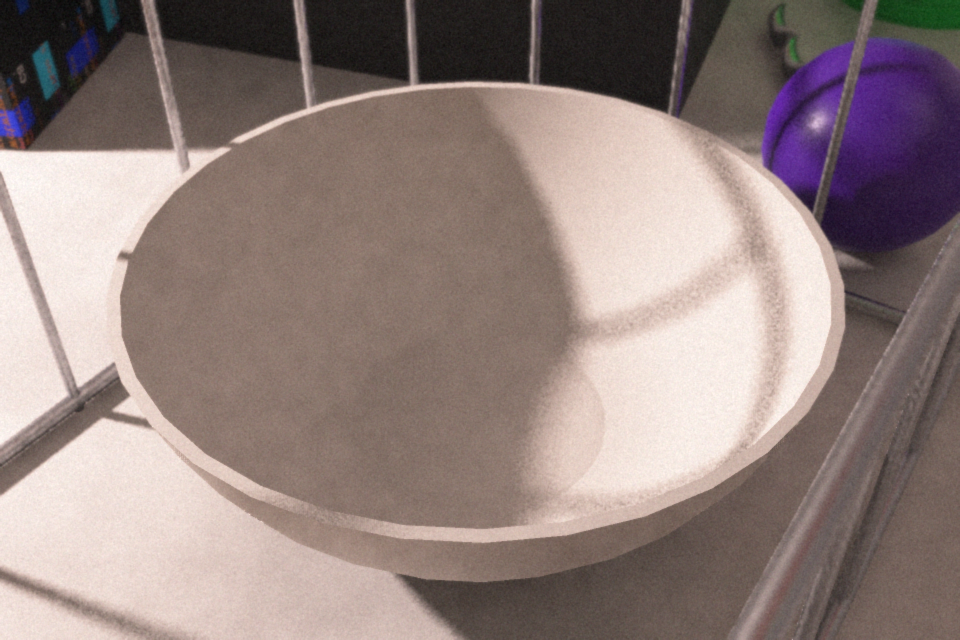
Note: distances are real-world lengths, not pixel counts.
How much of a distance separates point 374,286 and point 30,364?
0.103m

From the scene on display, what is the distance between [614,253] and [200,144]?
0.179 m

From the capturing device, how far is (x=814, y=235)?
254mm

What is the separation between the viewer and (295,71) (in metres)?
0.446

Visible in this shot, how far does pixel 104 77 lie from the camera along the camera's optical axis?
0.443 meters

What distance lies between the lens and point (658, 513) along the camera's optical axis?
191mm

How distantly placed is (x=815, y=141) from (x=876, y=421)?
0.204 metres

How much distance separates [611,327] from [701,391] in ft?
0.134

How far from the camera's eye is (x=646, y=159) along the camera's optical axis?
0.303 meters

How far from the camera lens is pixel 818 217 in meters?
0.312

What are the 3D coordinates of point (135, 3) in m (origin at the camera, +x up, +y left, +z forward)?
(0.140, 0.152, 0.464)

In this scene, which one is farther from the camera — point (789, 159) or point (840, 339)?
point (789, 159)

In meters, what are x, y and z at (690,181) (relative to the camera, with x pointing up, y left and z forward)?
(0.039, -0.059, 0.295)

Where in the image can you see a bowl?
(475,325)

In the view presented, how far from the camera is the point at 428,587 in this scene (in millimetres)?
248

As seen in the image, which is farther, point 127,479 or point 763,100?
point 763,100

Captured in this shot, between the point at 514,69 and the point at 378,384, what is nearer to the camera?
the point at 378,384

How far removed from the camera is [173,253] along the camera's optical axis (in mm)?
268
